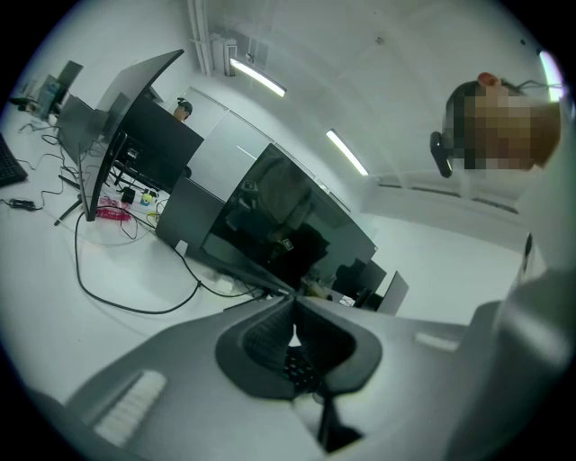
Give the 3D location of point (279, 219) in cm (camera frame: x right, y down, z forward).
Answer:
(-3.2, -3.2, 39.1)

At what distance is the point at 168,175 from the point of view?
25.82 inches

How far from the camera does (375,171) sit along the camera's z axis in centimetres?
315.2

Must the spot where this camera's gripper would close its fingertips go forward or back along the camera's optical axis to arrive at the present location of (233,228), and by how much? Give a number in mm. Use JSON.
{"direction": "forward", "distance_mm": 245}

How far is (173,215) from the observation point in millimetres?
389

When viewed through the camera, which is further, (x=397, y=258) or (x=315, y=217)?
(x=397, y=258)

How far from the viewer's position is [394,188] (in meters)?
3.251

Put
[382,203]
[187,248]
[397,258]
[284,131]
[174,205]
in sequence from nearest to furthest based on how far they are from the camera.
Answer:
[174,205] < [187,248] < [397,258] < [284,131] < [382,203]

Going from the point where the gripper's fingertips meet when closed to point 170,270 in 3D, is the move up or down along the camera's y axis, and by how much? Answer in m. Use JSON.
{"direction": "down", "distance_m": 0.071}

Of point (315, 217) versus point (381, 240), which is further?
point (381, 240)

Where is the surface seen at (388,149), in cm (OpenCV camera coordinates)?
(216.7, -178.0, 235.2)

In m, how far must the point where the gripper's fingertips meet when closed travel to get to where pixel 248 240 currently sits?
0.297

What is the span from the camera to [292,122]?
9.018 ft

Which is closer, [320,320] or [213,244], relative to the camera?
[320,320]

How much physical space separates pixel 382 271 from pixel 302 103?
3.638m

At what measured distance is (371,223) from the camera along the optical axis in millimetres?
3243

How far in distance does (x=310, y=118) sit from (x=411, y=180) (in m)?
3.052

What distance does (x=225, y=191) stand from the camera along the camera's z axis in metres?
2.503

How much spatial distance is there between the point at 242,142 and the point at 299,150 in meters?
1.298

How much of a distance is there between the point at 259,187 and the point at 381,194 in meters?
4.336

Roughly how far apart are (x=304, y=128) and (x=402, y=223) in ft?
10.673

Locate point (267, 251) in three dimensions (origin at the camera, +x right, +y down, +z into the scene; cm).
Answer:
(-6.8, 6.5, 40.4)

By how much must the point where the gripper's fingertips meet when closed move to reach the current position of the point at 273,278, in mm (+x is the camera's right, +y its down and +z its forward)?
(-65, 109, 327)

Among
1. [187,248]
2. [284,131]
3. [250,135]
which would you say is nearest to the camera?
[187,248]

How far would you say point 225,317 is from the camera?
2.53 inches

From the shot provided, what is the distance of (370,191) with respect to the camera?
12.578 feet

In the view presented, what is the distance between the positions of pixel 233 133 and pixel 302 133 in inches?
63.40
